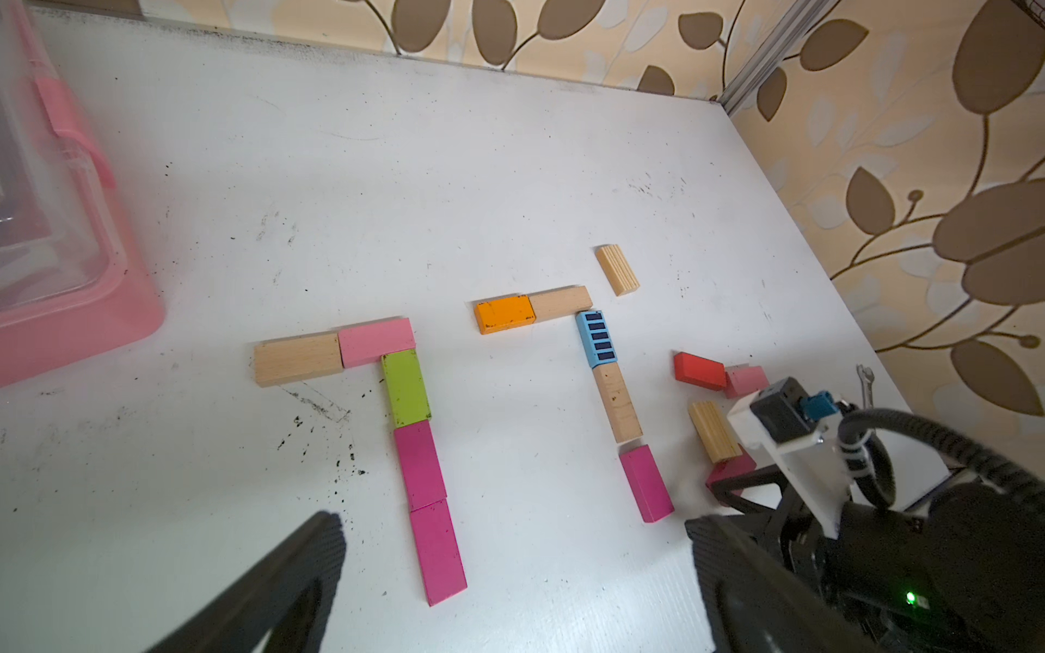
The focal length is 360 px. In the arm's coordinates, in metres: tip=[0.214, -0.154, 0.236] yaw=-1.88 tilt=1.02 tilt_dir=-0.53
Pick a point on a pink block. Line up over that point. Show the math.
Pink block: pixel (430, 520)
Going straight down, the gripper lands at: (424, 539)
Offset right in the image ≈ 0.002 m
Offset up in the image ≈ 0.012 m
Image right, in the arm's axes = (cos(yaw), sin(yaw)) = (cos(-1.88), sin(-1.88)) = (-0.304, -0.953)
Image up, in the arm's axes = (-sin(yaw), cos(yaw)) = (0.953, -0.304)
Move = offset right × image right + offset up × image up = 0.002 × (-0.304, -0.953) + 0.012 × (0.953, -0.304) = (0.011, -0.006) m
New position = tip + move = (0.214, -0.154) + (0.011, -0.006) = (0.225, -0.160) m
Distance to move = √(0.011² + (-0.006)²) = 0.013 m
Lined up to begin with (within 0.02 m)? 0.013 < 0.02, so yes
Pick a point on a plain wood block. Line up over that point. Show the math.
Plain wood block: pixel (295, 359)
Going straight down, the gripper lands at: (424, 539)
Offset right in the image ≈ -0.116 m
Offset up in the image ≈ 0.117 m
Image right, in the arm's axes = (cos(yaw), sin(yaw)) = (cos(-1.88), sin(-1.88)) = (-0.304, -0.953)
Image up, in the arm's axes = (-sin(yaw), cos(yaw)) = (0.953, -0.304)
Move = offset right × image right + offset up × image up = -0.116 × (-0.304, -0.953) + 0.117 × (0.953, -0.304) = (0.147, 0.075) m
New position = tip + move = (0.214, -0.154) + (0.147, 0.075) = (0.361, -0.079) m
Distance to move = √(0.147² + 0.075²) = 0.165 m
Lined up to begin with (within 0.02 m)? 0.165 ≥ 0.02, so no
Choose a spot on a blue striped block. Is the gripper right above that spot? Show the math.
Blue striped block: pixel (600, 352)
Going straight down, the gripper lands at: (424, 539)
Offset right in the image ≈ 0.162 m
Offset up in the image ≈ 0.164 m
Image right, in the arm's axes = (cos(yaw), sin(yaw)) = (cos(-1.88), sin(-1.88)) = (-0.304, -0.953)
Image up, in the arm's axes = (-sin(yaw), cos(yaw)) = (0.953, -0.304)
Move = offset right × image right + offset up × image up = 0.162 × (-0.304, -0.953) + 0.164 × (0.953, -0.304) = (0.107, -0.204) m
New position = tip + move = (0.214, -0.154) + (0.107, -0.204) = (0.321, -0.358) m
Distance to move = √(0.107² + (-0.204)²) = 0.230 m
Lined up (within 0.02 m)? 0.230 ≥ 0.02, so no
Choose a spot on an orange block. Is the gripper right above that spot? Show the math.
Orange block: pixel (502, 314)
Going straight down, the gripper lands at: (424, 539)
Offset right in the image ≈ 0.052 m
Offset up in the image ≈ 0.186 m
Image right, in the arm's axes = (cos(yaw), sin(yaw)) = (cos(-1.88), sin(-1.88)) = (-0.304, -0.953)
Image up, in the arm's axes = (-sin(yaw), cos(yaw)) = (0.953, -0.304)
Move = offset right × image right + offset up × image up = 0.052 × (-0.304, -0.953) + 0.186 × (0.953, -0.304) = (0.161, -0.106) m
New position = tip + move = (0.214, -0.154) + (0.161, -0.106) = (0.375, -0.260) m
Distance to move = √(0.161² + (-0.106)²) = 0.193 m
Lined up (within 0.02 m)? 0.193 ≥ 0.02, so no
